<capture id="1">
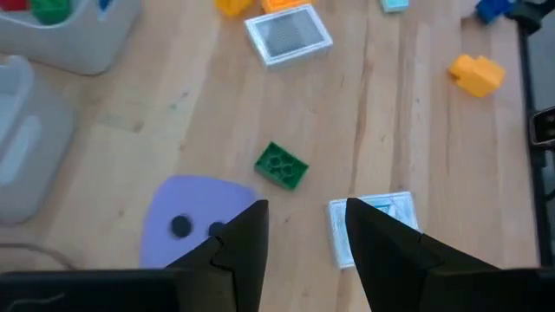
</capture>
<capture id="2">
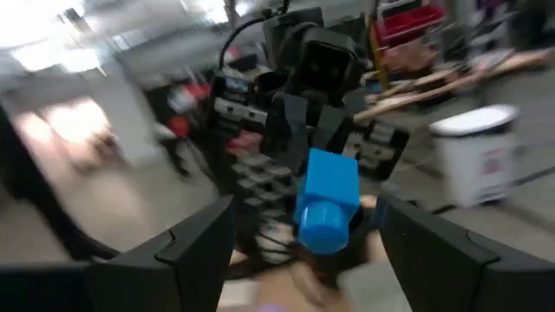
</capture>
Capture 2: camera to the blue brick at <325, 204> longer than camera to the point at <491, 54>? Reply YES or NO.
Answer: NO
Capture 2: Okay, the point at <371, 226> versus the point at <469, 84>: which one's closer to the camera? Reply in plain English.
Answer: The point at <371, 226>, by the look of it.
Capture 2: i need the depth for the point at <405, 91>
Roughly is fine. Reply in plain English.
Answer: The depth is 245 cm.
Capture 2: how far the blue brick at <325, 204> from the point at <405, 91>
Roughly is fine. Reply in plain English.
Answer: About 260 cm.
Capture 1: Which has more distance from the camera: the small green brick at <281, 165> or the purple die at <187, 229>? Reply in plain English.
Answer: My answer is the small green brick.
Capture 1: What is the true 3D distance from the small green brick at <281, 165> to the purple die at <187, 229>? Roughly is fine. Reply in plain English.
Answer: I get 12 cm.
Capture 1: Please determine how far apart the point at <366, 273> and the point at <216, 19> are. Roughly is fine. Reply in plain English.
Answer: roughly 35 cm
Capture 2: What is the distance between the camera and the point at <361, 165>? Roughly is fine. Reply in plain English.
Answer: That's 28 cm.
